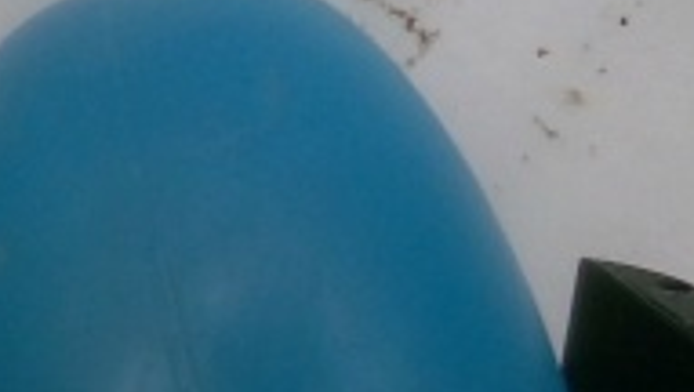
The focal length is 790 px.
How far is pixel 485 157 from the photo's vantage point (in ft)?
0.743

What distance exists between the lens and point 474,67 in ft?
0.729

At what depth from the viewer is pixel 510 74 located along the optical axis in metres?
0.224

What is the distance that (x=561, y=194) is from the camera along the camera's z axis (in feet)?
0.758

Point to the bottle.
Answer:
(227, 259)

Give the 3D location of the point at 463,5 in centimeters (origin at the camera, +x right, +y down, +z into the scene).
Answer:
(2.9, -4.9, 22.0)

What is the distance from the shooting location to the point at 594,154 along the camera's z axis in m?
0.231

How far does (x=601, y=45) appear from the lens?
0.744 feet

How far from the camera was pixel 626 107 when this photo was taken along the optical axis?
0.230 metres

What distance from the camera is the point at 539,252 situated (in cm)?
23.3
